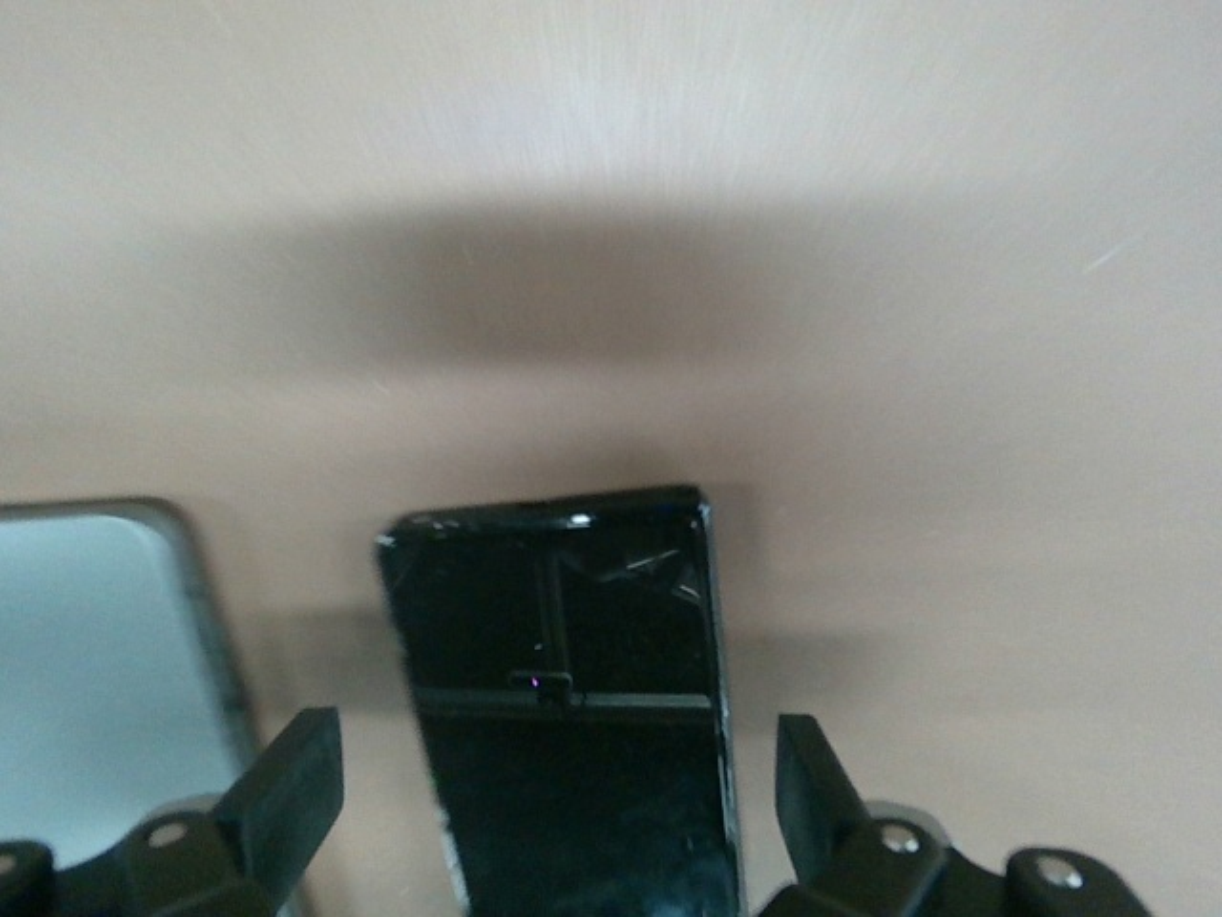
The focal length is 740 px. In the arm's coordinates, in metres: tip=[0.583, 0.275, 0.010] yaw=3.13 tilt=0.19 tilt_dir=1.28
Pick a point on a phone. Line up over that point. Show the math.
Phone: at (564, 652)
Where the gripper would land: (568, 720)
Gap right in the image ≈ 0.000 m
Gap up in the image ≈ 0.018 m
Image right, in the arm's axes = (cos(yaw), sin(yaw)) = (cos(3.13), sin(3.13)) = (-1.000, 0.012)
Image up, in the arm's axes = (-sin(yaw), cos(yaw)) = (-0.012, -1.000)
Move = gap right × image right + gap up × image up = 0.000 × (-1.000, 0.012) + 0.018 × (-0.012, -1.000) = (0.000, -0.018) m
Target = tip + move = (0.583, 0.275) + (0.000, -0.018) = (0.583, 0.257) m
Distance to move = √(0.000² + (-0.018)²) = 0.018 m
Lined up already (within 0.02 m)? 0.018 < 0.02, so yes
